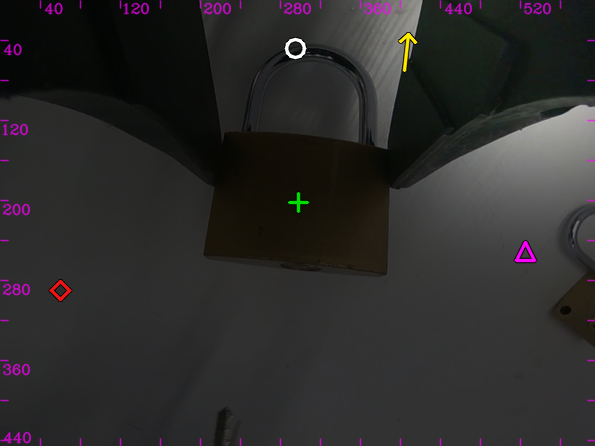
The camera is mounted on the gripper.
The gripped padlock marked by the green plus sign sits 12.9 centimetres from the camera.
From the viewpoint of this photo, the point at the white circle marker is 15.4 centimetres away.
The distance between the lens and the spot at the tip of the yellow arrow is 19.9 centimetres.
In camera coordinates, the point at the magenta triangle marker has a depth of 24.0 centimetres.
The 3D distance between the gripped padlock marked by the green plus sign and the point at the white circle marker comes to 7.1 centimetres.
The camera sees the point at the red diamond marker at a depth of 22.7 centimetres.
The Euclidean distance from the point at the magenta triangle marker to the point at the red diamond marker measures 30.2 centimetres.
